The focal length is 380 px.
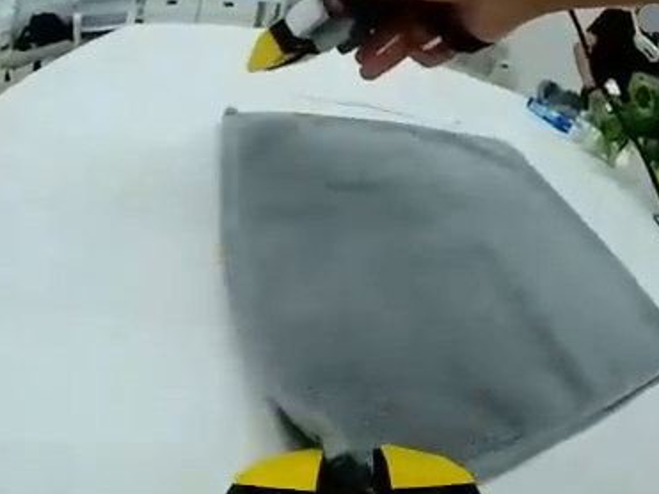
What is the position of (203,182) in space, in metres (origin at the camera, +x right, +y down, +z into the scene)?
(-0.094, -0.049, 0.267)

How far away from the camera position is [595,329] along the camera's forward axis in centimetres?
22.9

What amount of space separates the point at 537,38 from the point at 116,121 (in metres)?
3.678

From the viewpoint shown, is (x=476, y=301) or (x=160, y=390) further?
(x=476, y=301)

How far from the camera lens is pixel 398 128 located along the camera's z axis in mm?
419

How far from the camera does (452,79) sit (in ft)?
2.984

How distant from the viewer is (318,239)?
239 millimetres

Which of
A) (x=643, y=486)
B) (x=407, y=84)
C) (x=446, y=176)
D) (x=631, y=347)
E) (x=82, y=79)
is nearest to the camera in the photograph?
(x=643, y=486)

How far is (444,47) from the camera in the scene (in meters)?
0.237

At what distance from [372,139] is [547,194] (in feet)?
0.738

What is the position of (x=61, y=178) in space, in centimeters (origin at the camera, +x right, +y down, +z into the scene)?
(-21.1, -5.8, 23.7)

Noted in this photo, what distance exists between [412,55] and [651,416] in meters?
0.321

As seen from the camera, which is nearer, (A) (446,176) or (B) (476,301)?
(B) (476,301)

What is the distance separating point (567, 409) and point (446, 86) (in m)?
0.795

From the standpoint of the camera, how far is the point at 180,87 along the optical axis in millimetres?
421

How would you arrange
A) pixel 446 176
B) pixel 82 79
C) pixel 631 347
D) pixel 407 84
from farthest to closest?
pixel 407 84 → pixel 82 79 → pixel 446 176 → pixel 631 347

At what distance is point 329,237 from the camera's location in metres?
0.243

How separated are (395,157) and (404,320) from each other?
0.207m

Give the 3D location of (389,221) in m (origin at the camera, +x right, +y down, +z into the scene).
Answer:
(0.043, -0.019, 0.271)

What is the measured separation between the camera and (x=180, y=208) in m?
0.237

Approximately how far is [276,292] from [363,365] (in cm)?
6.0

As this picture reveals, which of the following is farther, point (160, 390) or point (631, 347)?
point (631, 347)

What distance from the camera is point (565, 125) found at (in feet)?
2.731
